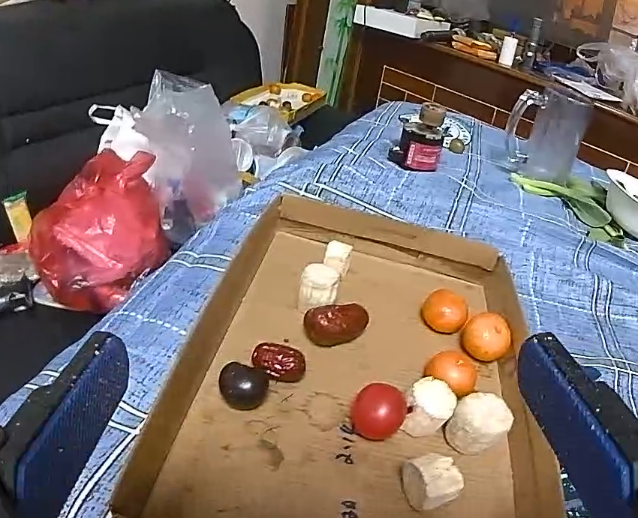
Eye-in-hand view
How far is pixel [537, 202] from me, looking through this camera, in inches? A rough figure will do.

22 in

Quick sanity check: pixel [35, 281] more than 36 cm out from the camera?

Yes

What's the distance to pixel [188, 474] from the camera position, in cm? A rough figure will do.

21 cm

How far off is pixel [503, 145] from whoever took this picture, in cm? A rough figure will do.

73 cm

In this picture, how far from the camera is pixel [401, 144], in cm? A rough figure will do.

58 cm

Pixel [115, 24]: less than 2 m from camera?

Yes

